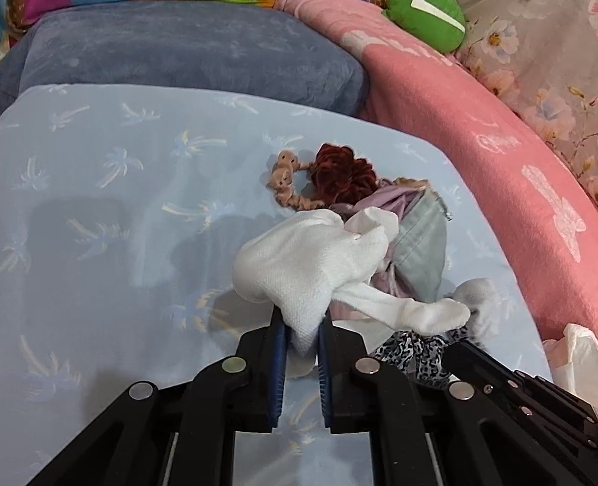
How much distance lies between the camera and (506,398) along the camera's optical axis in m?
0.109

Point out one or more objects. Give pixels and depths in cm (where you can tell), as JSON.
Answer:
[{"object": "pink blanket", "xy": [496, 143], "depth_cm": 49.5}, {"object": "dark red scrunchie", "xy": [342, 172], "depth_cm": 27.0}, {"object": "green plush", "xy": [427, 13], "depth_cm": 82.8}, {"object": "tan braided band", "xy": [288, 182]}, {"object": "light blue cushion", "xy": [49, 252], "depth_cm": 17.2}, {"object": "white sock", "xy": [312, 267], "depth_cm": 11.3}]

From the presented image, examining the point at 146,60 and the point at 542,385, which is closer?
the point at 542,385

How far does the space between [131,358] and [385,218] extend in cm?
16.9

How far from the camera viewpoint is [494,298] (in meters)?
0.228

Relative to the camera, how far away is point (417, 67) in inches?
23.27

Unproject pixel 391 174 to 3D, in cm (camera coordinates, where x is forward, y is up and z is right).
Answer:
(36.2, 8.4, 11.6)

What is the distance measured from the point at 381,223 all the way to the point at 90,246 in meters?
0.200

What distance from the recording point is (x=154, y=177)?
242 millimetres

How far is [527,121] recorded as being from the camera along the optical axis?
841 millimetres

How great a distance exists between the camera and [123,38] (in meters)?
0.356

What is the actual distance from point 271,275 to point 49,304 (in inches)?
6.61

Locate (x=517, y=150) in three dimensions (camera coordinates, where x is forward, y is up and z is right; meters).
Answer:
(0.555, 0.208, 0.510)

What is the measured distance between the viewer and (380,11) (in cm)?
88.2

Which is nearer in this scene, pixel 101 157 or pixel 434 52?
pixel 101 157

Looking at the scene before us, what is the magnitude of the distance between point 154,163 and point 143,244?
87 millimetres

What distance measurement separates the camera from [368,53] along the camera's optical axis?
23.46 inches

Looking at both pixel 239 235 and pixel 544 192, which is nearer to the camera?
pixel 239 235
